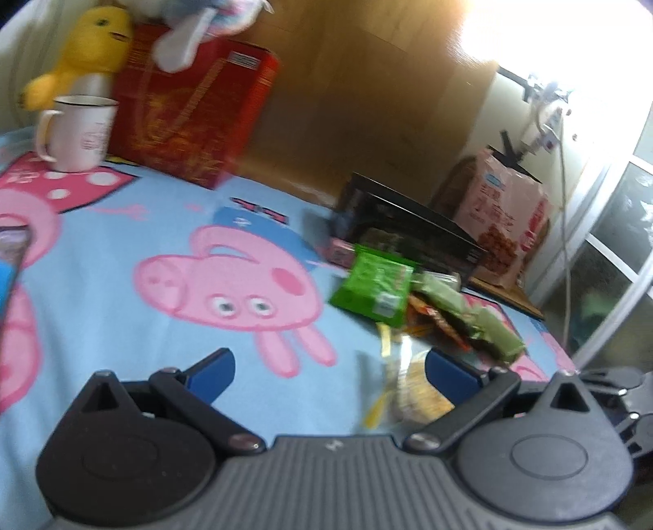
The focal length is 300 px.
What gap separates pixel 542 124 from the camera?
1.502 ft

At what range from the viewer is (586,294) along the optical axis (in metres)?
0.591

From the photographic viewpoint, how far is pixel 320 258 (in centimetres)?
34.0

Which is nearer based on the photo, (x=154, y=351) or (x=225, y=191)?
(x=154, y=351)

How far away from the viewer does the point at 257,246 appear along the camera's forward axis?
0.985 feet

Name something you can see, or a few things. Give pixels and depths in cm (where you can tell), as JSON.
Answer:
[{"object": "pink snack bag", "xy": [501, 219], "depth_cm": 52.1}, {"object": "red box", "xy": [192, 118], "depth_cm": 31.8}, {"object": "yellow plush", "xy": [87, 49]}, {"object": "white mug", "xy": [76, 132]}, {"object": "clear-wrapped pastry", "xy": [412, 391]}, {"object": "blue cartoon-pig tablecloth", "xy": [122, 293], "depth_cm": 17.2}]

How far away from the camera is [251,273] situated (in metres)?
0.260

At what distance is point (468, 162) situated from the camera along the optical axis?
0.541m

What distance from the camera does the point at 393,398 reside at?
213 millimetres

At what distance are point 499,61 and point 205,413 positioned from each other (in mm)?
676

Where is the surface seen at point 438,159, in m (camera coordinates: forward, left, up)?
(0.517, -0.197, 0.229)

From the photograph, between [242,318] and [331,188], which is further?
[331,188]

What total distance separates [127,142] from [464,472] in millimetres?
475

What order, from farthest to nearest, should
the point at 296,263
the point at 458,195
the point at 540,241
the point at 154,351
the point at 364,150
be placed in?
the point at 540,241, the point at 458,195, the point at 364,150, the point at 296,263, the point at 154,351

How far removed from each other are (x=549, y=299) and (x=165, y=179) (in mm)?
918

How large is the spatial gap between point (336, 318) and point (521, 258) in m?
0.502

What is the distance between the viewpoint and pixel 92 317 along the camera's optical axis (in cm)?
14.5

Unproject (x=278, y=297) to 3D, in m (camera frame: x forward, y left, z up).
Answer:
(0.251, 0.047, -0.014)
